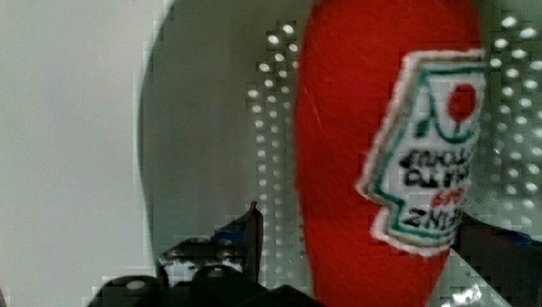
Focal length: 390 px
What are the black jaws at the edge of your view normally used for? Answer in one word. Gripping
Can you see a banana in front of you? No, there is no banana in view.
Depth of the spot at (396,175) from the viewer? 13 cm
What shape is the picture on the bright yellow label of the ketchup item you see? The label is not yellow but mostly white with a green border, and it has a round red tomato-like picture on it.
Give the depth of the ketchup @ (345,147) relative to the camera. 13 cm
